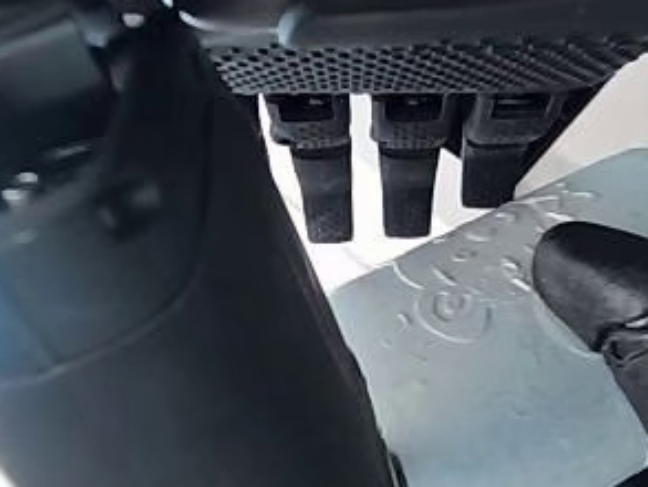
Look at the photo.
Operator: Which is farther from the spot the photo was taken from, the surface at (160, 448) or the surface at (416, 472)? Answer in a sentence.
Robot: The surface at (416, 472) is the more distant one.
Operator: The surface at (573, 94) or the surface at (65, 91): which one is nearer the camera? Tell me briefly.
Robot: Should be the surface at (65, 91).
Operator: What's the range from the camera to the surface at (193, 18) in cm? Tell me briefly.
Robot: 5.7 cm, roughly.
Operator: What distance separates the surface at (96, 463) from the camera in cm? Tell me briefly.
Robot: About 6.3 cm from the camera.
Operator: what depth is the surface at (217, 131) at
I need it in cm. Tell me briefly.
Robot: Roughly 6.1 cm.
